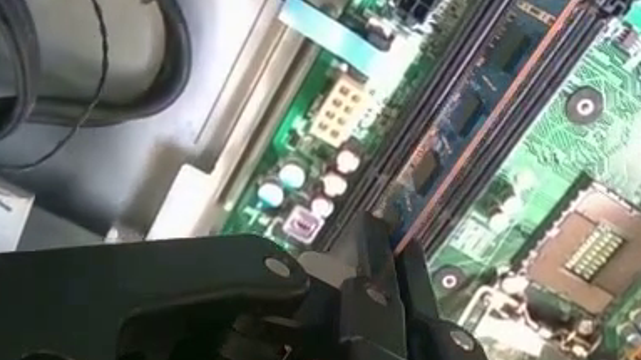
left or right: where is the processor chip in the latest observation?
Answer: right
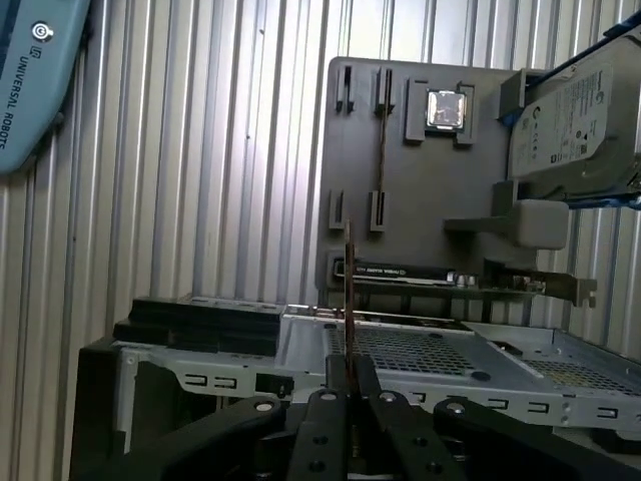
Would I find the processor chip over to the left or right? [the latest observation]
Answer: right
